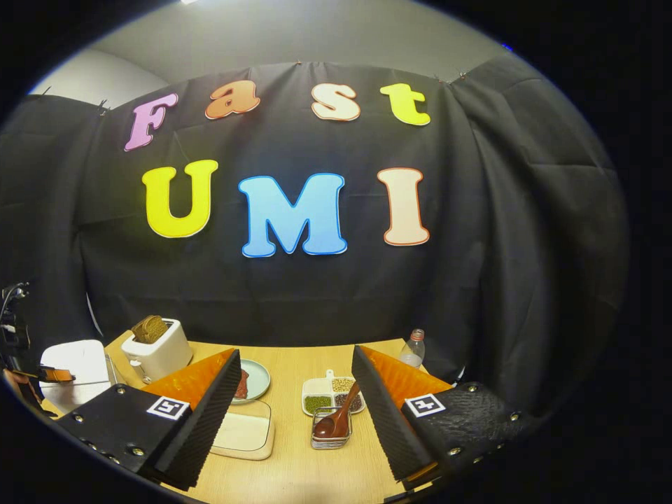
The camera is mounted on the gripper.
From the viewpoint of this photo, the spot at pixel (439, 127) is 31 inches away.
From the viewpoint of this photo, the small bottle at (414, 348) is 18 inches away.
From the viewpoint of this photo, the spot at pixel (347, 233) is 30 inches away.
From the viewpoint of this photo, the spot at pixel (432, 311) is 31 inches away.
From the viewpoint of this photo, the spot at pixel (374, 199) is 30 inches away.
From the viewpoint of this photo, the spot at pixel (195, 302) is 27 inches away.
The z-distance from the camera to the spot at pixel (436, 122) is 31 inches.
